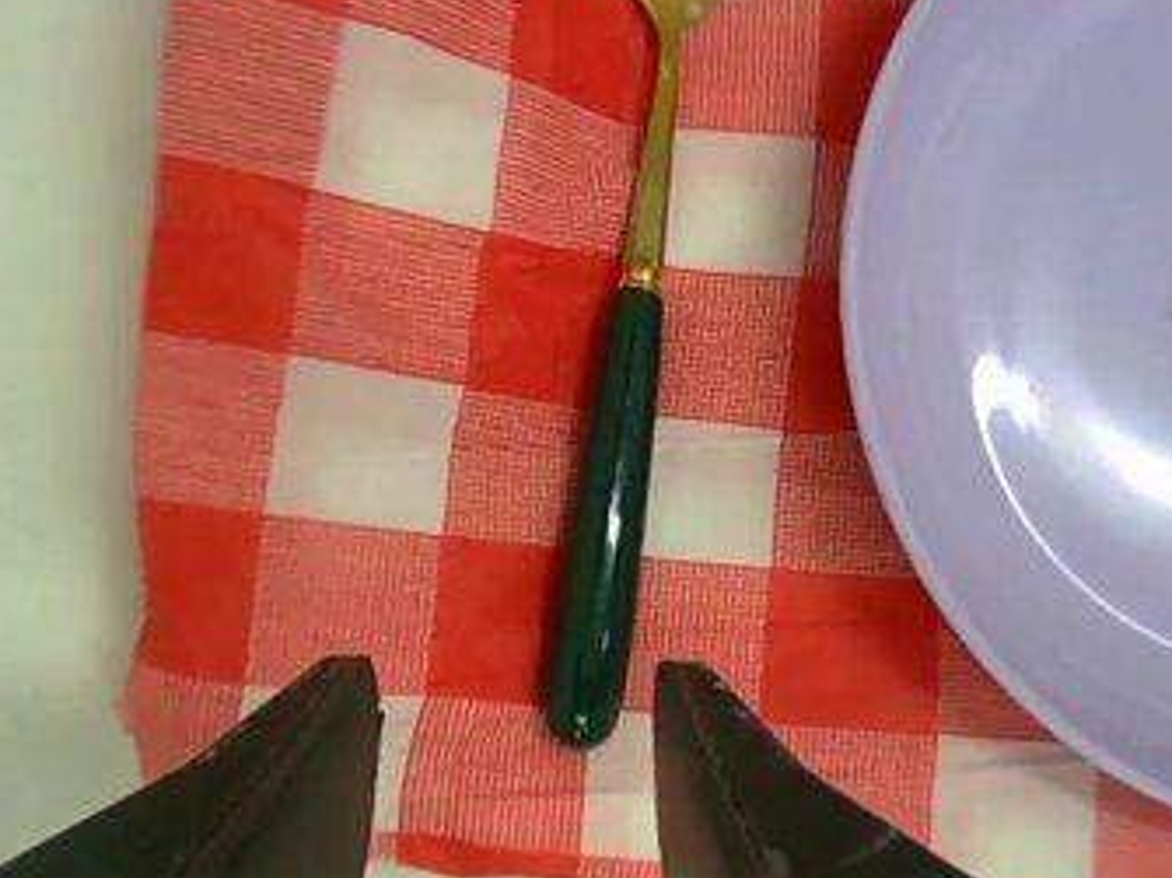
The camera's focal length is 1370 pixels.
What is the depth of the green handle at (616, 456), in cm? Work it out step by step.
Real size ≈ 8.1 cm
Edge pixels: (580, 747), (637, 288)
Size in the image = √((637 - 580)² + (747 - 288)²) = 463 px
Distance = focal length · real size / size in the image = 1370 · 8.1 / 463 = 24.0 cm
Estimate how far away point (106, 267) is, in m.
0.252
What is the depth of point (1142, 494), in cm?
26.3
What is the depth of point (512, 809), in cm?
24.1
